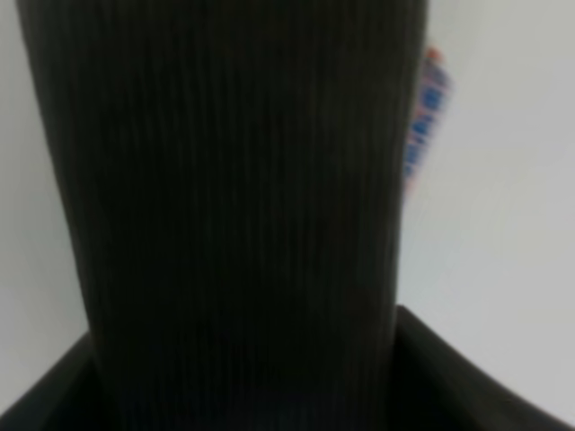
Operator: Along the viewing direction, how far away is the surface at (502,249)? Measure in m. Round it. Number only.
Robot: 0.28
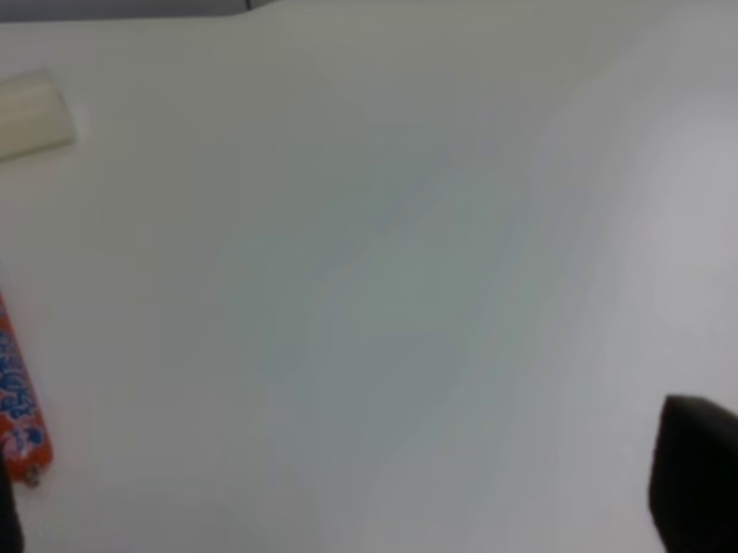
Operator: Along the viewing direction, how far away is the surface at (535,216)? Measure in m. Round it. Number only.
Robot: 0.48
